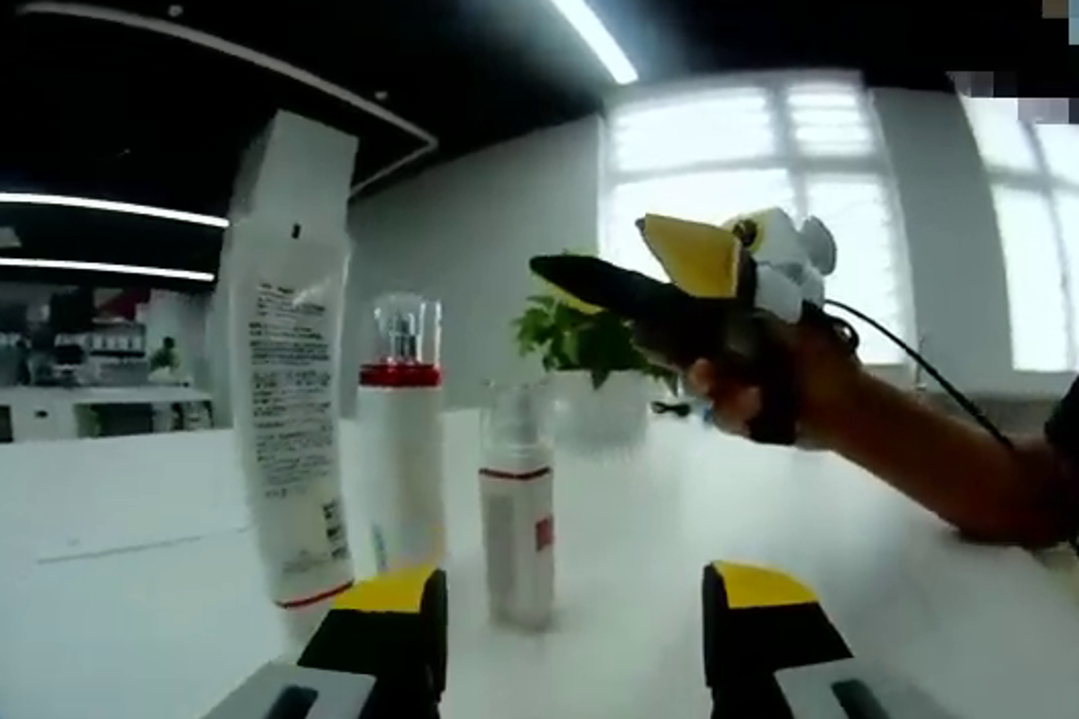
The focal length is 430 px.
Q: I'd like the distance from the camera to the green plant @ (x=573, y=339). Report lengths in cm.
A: Estimated at 79.4 centimetres.
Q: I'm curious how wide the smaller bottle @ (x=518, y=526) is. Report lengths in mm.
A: About 32 millimetres across.
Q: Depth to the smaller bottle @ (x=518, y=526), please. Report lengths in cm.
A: 18.2 centimetres, roughly.
